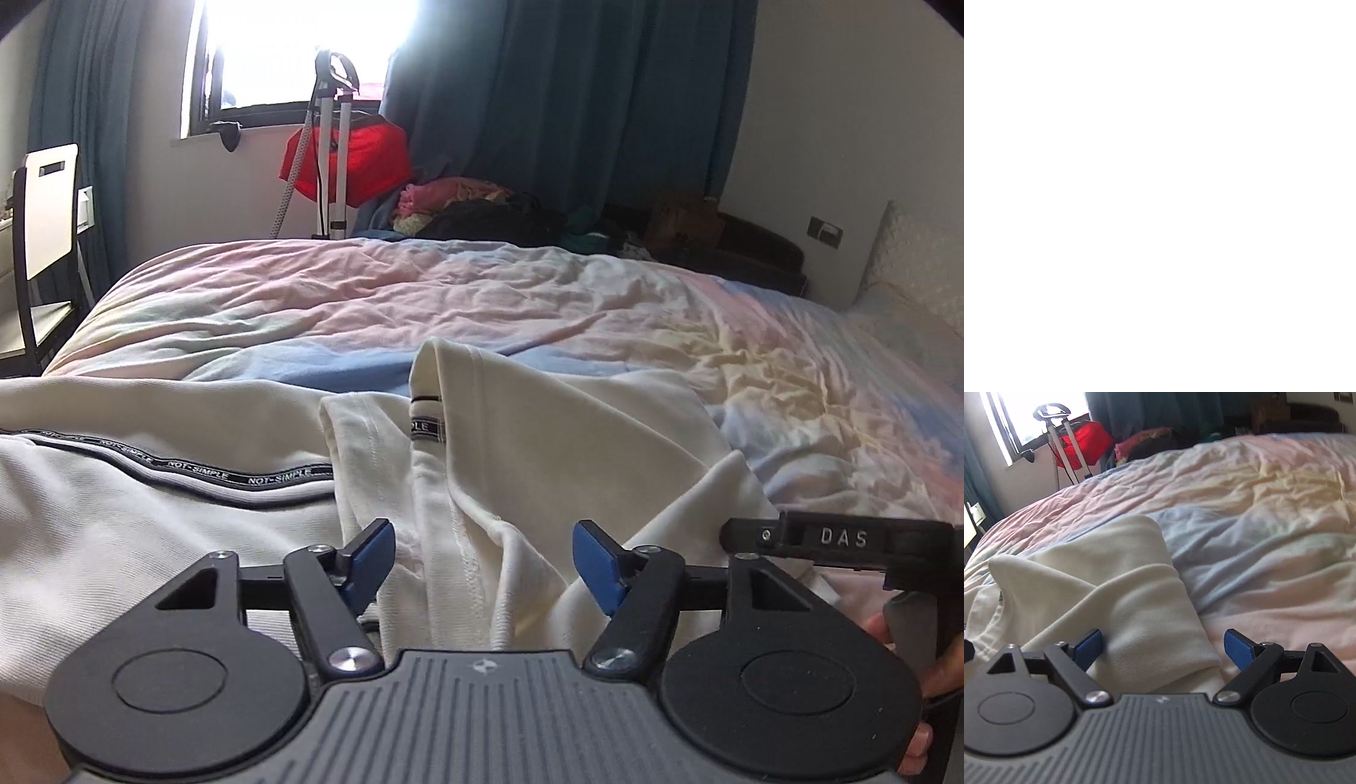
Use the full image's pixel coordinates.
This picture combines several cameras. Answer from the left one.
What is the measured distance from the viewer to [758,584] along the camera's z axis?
0.275 feet

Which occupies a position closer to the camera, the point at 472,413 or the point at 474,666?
the point at 474,666

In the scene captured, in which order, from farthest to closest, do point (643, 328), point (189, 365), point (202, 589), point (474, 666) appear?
point (643, 328)
point (189, 365)
point (202, 589)
point (474, 666)

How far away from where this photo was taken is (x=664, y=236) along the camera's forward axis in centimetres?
169.2

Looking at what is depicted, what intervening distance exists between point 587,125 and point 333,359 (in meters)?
1.71

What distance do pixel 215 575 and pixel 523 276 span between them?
0.65 meters

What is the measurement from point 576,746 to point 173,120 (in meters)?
2.03

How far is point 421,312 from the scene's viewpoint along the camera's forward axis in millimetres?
514

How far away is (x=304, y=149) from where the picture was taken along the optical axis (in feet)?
3.38

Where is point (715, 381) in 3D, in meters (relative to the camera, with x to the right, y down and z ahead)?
(0.289, -0.048, 0.519)

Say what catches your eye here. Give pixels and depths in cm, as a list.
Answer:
- small woven label [427, 424]: 27.0 cm
- black woven tape reading NOT-SIMPLE [181, 468]: 23.4 cm

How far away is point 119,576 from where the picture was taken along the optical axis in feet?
0.56

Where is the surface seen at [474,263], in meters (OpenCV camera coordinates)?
(-0.023, -0.244, 0.671)

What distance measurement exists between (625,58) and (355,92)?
1138 millimetres

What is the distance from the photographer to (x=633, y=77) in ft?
4.69

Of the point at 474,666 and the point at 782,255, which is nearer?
the point at 474,666

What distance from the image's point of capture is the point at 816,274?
4.671ft

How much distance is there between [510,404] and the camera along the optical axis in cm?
25.8
